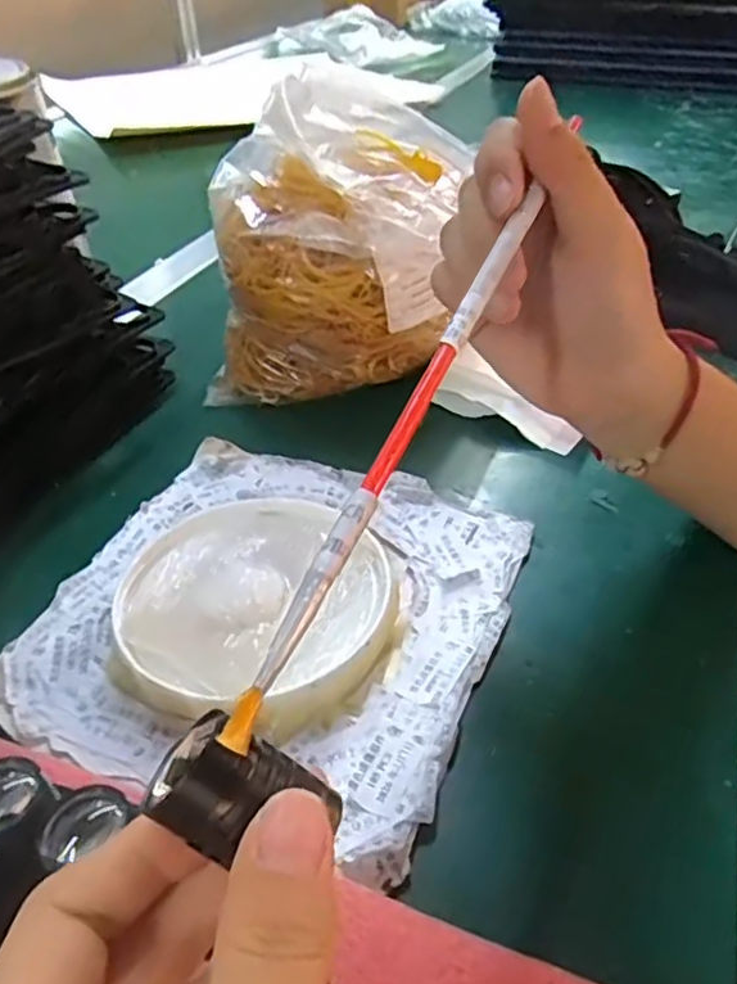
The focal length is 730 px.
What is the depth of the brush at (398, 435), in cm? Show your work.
Edges: (535, 185), (229, 749)
Real span across the line of sight ~ 16.9 cm
Apparent span = sqrt((535 - 229)**2 + (749 - 185)**2) = 642 px
Depth = focal length * real span / apparent span = 730 * 16.9 / 642 = 19.2 cm
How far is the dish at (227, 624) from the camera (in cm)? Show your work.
Edges: (111, 620), (398, 620)
Real span across the line of sight ~ 13.0 cm
Apparent span = 398 - 111 = 287 px
Depth = focal length * real span / apparent span = 730 * 13.0 / 287 = 33.1 cm
